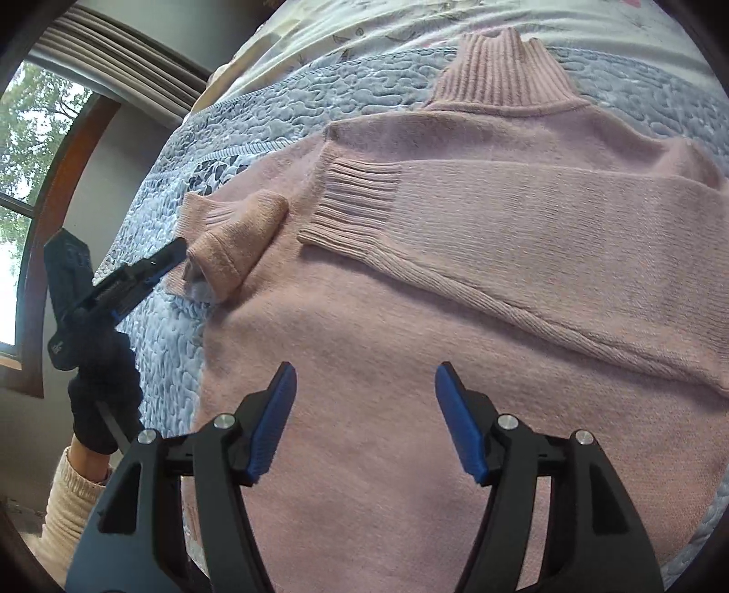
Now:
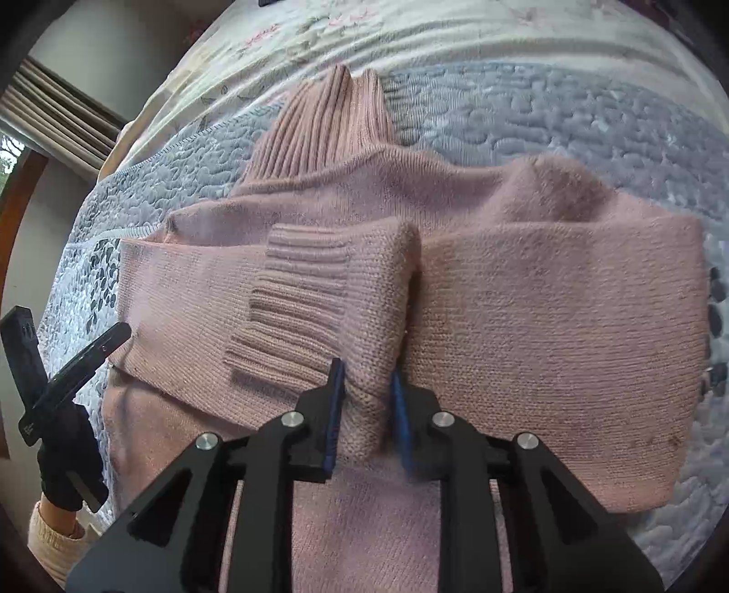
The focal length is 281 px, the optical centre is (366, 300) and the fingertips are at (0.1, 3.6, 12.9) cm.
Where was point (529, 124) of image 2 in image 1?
[668, 116]
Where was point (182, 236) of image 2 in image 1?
[347, 145]
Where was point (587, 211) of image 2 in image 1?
[715, 186]
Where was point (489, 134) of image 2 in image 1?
[645, 116]
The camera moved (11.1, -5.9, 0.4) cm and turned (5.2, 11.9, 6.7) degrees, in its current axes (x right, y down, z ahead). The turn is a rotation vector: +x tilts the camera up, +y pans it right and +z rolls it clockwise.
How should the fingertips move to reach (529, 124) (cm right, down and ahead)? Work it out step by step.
Same point in image 1: (668, 116)
Lens distortion: too large to triangulate
Depth by eye ≈ 14.8 cm
Right of the camera ≈ 11.9 cm
Down from the camera ≈ -12.7 cm
Offset = (right, down, depth) − fingertips = (11.9, -12.7, 14.8) − (0.1, 3.6, 12.9) = (11.8, -16.3, 1.9) cm
Would closing now pinch that exact spot? no
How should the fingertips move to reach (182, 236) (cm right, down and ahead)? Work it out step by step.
Same point in image 1: (347, 145)
Lens distortion: too large to triangulate
Depth by eye ≈ 24.5 cm
Right of the camera ≈ -19.5 cm
Down from the camera ≈ -6.7 cm
Offset = (right, down, depth) − fingertips = (-19.5, -6.7, 24.5) − (0.1, 3.6, 12.9) = (-19.6, -10.3, 11.6) cm
Would closing now pinch that exact spot? no
